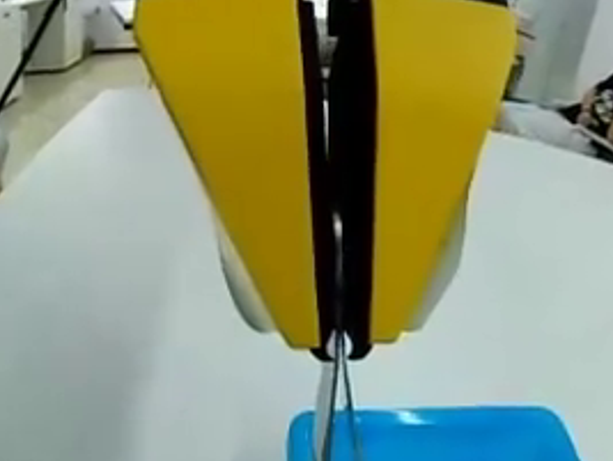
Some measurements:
Q1. Please give distance of the point at (609, 47) from the point at (611, 111).
(A) 2.121 m (B) 1.115 m
A1. A

Q2. By how much does the camera's distance to the point at (600, 297) exceed its distance to the point at (421, 395)?
(A) 0.085 m (B) 0.120 m
A2. B

Q3. What is the true 3D distance from the point at (251, 455) to the point at (600, 297)?
(A) 0.074 m (B) 0.724 m (C) 0.338 m (D) 0.158 m
A3. C

